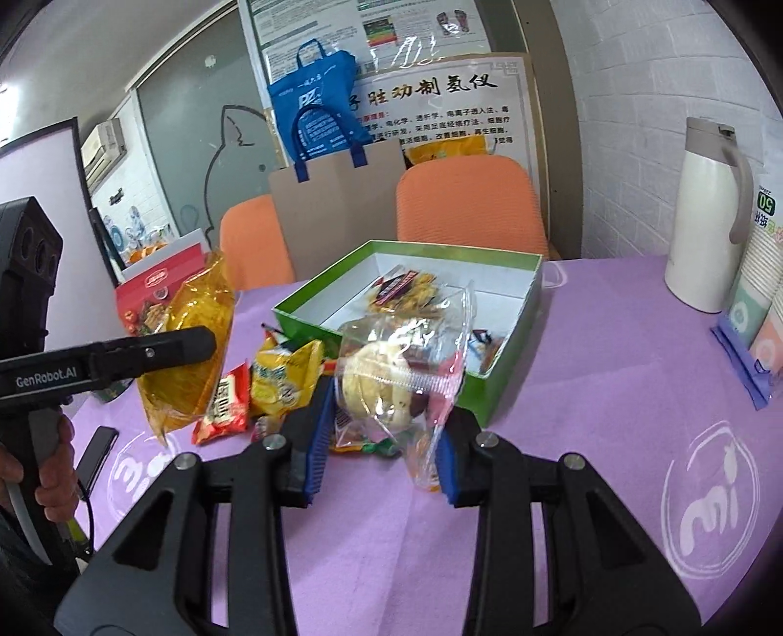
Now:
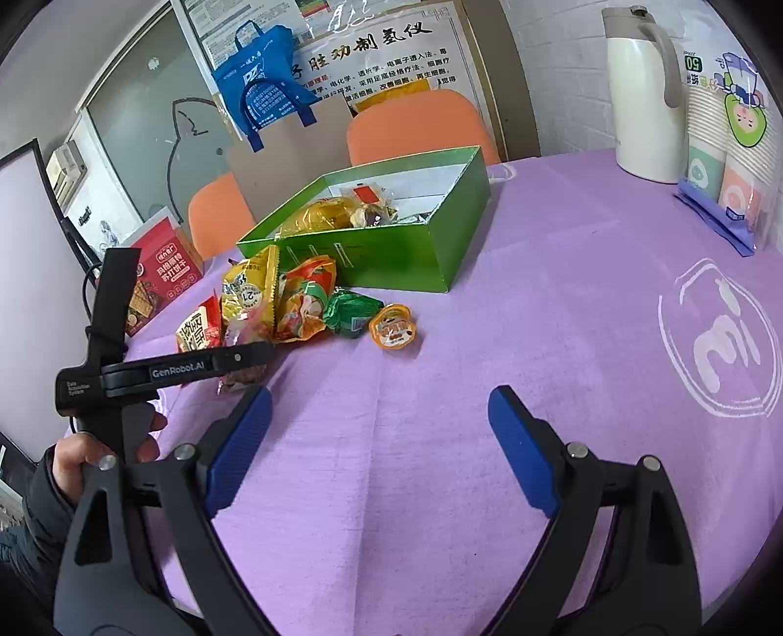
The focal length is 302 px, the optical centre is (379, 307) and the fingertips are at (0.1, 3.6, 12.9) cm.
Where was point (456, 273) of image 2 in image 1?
[497, 405]
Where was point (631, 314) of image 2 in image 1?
[643, 476]
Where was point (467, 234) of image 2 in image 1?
[513, 359]
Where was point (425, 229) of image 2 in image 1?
[482, 380]
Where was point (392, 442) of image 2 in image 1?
[412, 570]
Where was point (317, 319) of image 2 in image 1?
[355, 436]
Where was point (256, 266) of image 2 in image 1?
[298, 364]
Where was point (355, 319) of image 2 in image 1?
[393, 446]
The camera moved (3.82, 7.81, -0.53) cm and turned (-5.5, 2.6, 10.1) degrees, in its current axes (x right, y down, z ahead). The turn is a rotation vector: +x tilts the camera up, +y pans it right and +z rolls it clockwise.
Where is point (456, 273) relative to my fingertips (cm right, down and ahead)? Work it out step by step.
Match in image 1: (497, 405)
Lens distortion: too large to triangulate
Depth by eye ≈ 26.8 cm
Right of the camera ≈ 7.1 cm
Down from the camera ≈ -3.1 cm
From the fingertips = (right, down, depth) − fingertips = (7.1, -3.1, 26.8) − (0.1, 3.6, 12.9) = (7.0, -6.7, 13.9) cm
Between the fingers? no
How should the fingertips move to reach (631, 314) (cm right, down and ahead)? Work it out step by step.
Match in image 1: (643, 476)
Lens distortion: too large to triangulate
Depth by eye ≈ 16.2 cm
Right of the camera ≈ 18.4 cm
Down from the camera ≈ 0.5 cm
From the fingertips = (right, down, depth) − fingertips = (18.4, 0.5, 16.2) − (0.1, 3.6, 12.9) = (18.3, -3.1, 3.3) cm
Between the fingers? no
